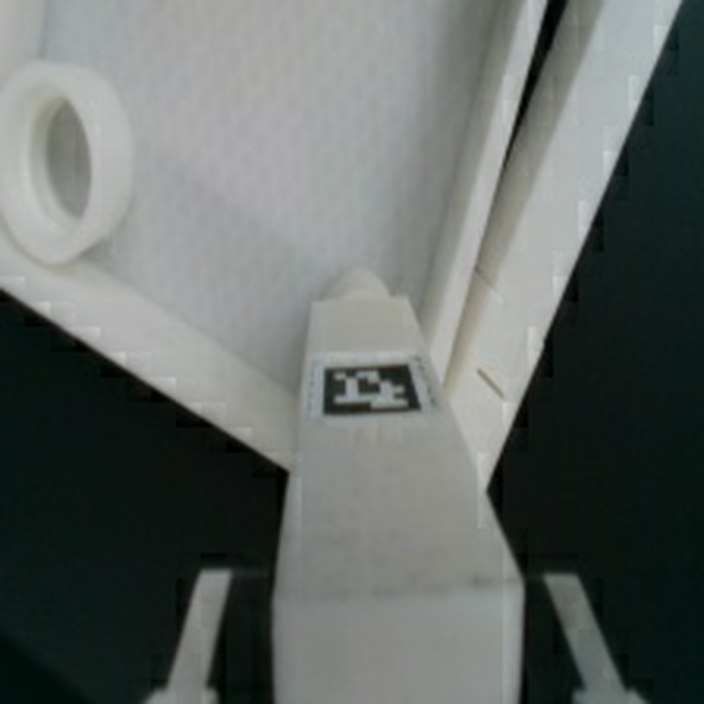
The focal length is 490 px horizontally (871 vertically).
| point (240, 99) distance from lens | 173 mm |
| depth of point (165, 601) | 201 mm |
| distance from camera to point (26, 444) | 189 mm |
